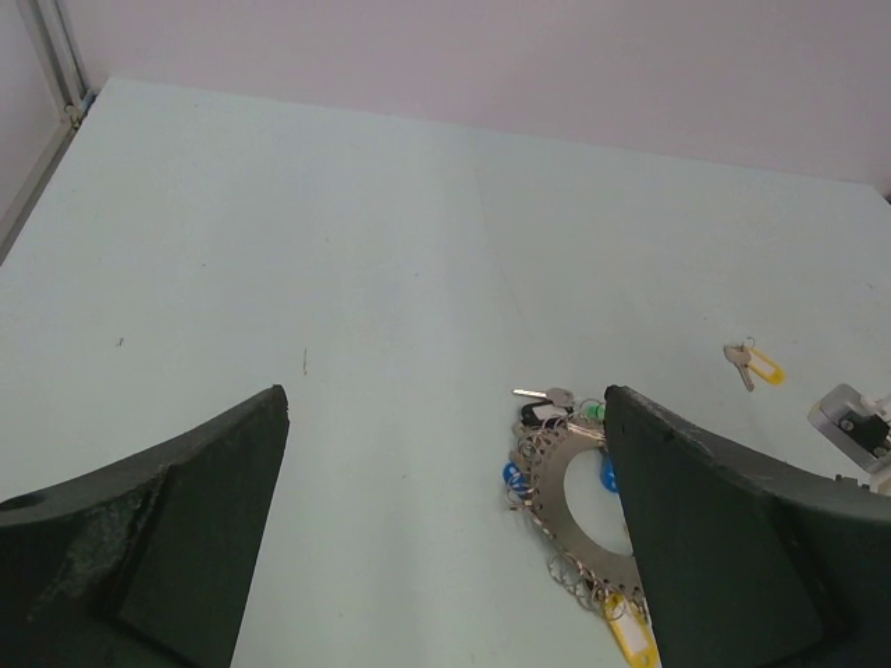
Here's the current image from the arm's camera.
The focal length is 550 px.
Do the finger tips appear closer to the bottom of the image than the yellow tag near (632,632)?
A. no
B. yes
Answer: A.
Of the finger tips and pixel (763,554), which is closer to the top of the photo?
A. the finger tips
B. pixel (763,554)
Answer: A.
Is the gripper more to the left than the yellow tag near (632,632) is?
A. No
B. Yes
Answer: B.
